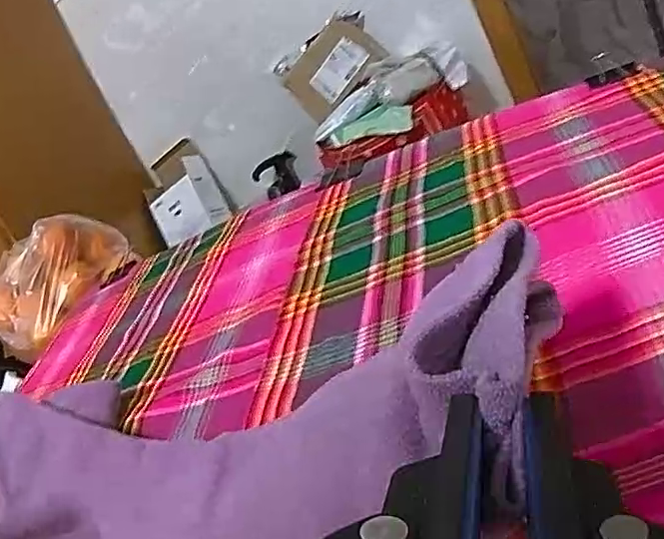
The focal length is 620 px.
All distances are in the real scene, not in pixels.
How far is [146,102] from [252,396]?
1.335 metres

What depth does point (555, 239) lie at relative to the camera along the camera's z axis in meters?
0.324

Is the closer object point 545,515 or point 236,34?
point 545,515

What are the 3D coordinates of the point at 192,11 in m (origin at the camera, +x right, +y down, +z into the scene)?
(-0.368, -0.605, 1.373)

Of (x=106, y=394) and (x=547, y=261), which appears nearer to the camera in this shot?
(x=547, y=261)

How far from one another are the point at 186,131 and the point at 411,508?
155.2 centimetres

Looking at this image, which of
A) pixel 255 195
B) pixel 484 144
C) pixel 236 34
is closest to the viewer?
pixel 484 144

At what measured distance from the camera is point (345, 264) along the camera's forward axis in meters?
0.432

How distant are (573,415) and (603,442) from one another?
0.021m

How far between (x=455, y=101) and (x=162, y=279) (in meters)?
0.814

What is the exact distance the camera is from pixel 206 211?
1.473m

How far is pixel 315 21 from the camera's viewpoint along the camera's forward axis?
52.93 inches

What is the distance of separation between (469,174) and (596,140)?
9.9 cm

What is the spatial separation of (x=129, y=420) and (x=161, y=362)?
0.208ft

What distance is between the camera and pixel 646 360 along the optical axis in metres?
0.221

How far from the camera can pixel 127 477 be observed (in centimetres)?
27.5

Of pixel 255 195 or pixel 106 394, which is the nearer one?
pixel 106 394

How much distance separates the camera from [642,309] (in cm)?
24.5

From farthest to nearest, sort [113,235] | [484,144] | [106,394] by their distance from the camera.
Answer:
[113,235], [484,144], [106,394]

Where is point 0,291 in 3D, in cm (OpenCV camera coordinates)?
(-58.4, 4.1, 95.4)

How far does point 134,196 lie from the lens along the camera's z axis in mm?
1531

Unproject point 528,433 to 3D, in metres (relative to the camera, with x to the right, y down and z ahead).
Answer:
(0.033, 0.029, 0.100)

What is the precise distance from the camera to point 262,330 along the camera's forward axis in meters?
0.417
